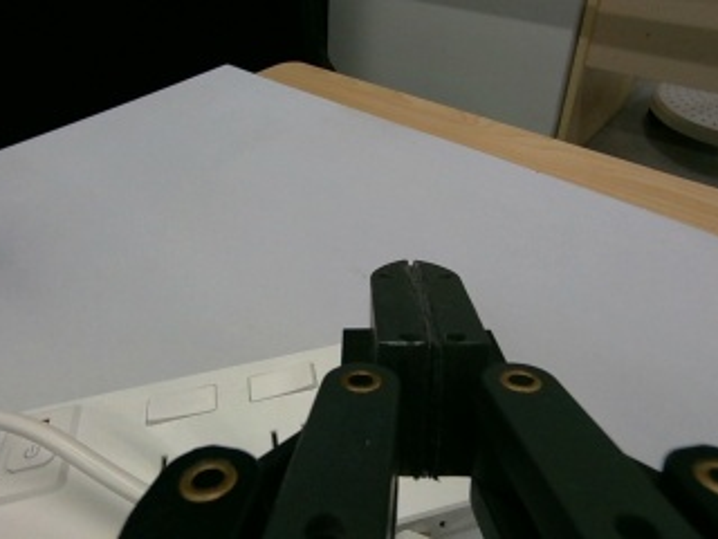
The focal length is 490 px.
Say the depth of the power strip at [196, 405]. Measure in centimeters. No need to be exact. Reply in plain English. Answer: In camera coordinates, the power strip at [196, 405] has a depth of 21 centimeters.
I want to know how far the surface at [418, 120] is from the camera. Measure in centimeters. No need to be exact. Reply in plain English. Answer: The camera sees the surface at [418, 120] at a depth of 50 centimeters.
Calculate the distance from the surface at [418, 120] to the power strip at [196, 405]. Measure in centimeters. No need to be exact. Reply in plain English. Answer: The distance from the surface at [418, 120] to the power strip at [196, 405] is 38 centimeters.
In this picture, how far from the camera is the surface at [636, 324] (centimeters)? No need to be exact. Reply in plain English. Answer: The surface at [636, 324] appears at a camera distance of 26 centimeters.
